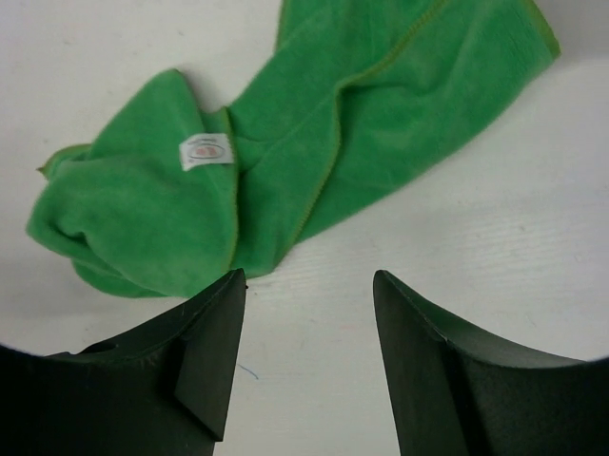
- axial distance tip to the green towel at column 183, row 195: 105 mm.
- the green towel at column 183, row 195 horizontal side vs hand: Left.
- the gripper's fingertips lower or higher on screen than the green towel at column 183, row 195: Lower.
